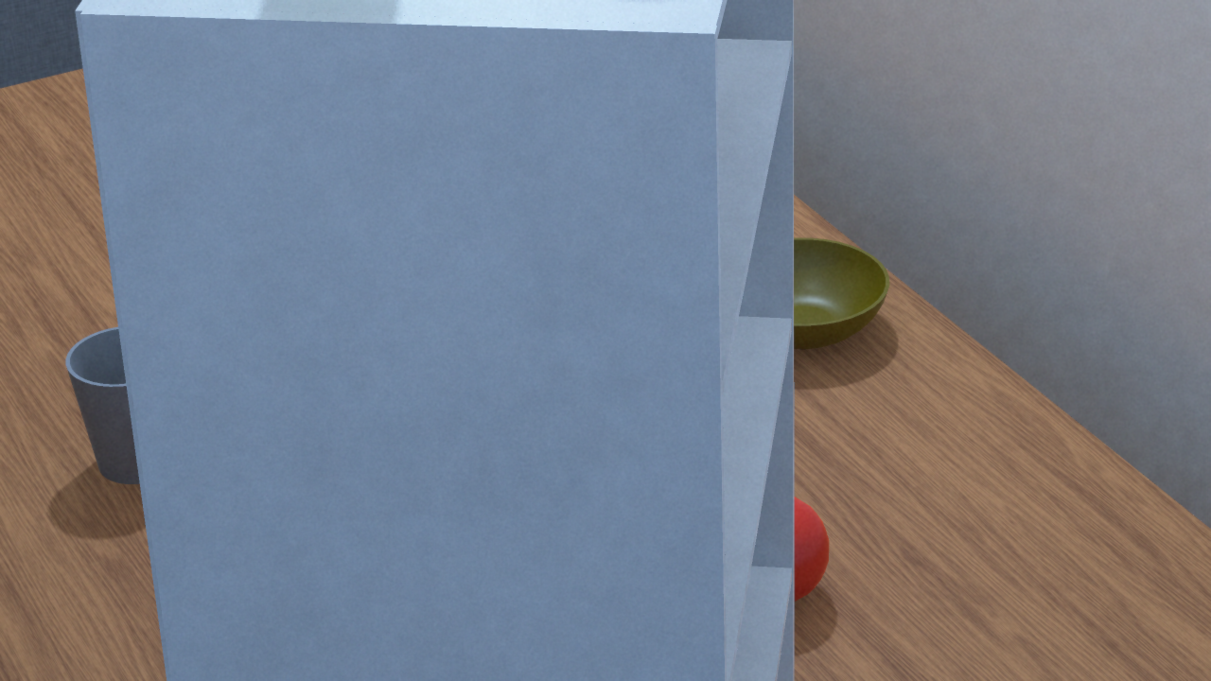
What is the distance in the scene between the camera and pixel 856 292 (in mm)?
2315

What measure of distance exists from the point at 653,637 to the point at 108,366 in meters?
0.918

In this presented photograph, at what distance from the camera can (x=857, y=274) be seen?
7.611 ft

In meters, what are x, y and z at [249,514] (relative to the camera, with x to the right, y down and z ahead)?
(-0.159, 0.077, 1.334)

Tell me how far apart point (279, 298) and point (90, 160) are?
4.433 ft

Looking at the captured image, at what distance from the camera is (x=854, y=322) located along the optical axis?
223.8 cm

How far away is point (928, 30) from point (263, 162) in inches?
51.07

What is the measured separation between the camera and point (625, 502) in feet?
4.271

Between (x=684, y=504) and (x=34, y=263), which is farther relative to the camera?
(x=34, y=263)

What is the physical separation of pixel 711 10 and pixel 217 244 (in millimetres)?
235

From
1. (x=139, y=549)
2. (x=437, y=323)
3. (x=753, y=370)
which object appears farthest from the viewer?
(x=139, y=549)

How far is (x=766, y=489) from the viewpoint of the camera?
1.708 meters

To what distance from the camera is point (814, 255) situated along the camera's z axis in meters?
2.337

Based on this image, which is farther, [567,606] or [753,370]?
[753,370]

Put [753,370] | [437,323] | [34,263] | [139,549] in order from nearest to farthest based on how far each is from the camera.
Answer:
[437,323], [753,370], [139,549], [34,263]

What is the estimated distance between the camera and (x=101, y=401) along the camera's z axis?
2102 millimetres

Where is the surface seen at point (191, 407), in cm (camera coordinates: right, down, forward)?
(-18.1, 2.9, 130.8)

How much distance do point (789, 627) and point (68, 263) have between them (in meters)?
0.894

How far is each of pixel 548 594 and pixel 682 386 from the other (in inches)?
5.08

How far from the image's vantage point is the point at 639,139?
120.8 centimetres

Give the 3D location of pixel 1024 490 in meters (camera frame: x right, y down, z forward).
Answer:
(0.294, 0.105, 2.105)

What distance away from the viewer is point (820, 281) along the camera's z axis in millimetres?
2334
